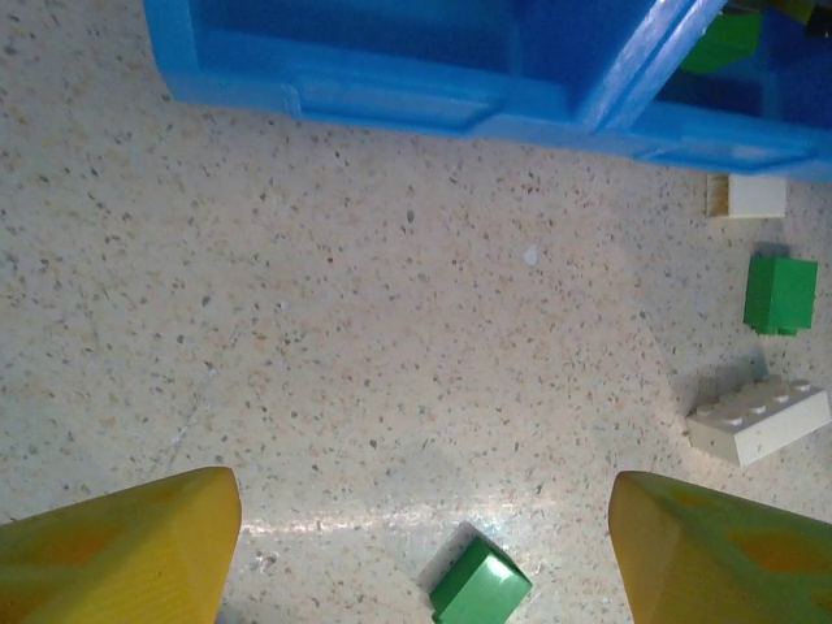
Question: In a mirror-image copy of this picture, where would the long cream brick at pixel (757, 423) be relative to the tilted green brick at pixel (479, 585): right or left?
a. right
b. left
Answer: b

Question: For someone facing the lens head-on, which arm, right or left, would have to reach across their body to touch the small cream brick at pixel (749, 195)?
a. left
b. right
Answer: b

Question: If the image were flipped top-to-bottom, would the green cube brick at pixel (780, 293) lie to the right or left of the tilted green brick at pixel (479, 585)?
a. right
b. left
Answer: a

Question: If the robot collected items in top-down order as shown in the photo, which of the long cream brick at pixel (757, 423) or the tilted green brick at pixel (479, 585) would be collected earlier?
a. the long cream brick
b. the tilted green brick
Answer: a

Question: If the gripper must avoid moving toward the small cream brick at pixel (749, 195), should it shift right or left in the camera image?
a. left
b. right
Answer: a

